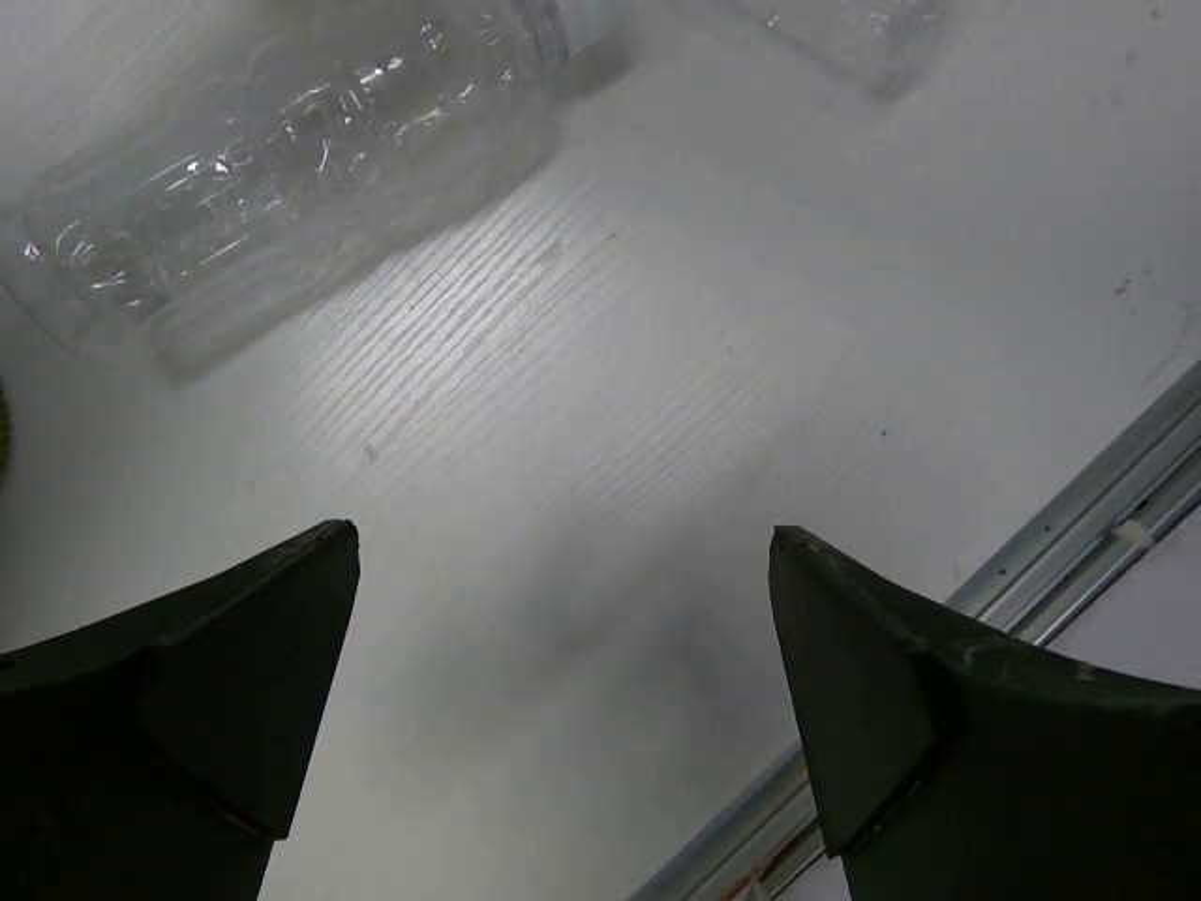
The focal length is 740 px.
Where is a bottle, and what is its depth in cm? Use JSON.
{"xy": [368, 121], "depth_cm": 27.3}
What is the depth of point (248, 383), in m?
0.278
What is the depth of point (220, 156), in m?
0.272
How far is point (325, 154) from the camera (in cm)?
27.3
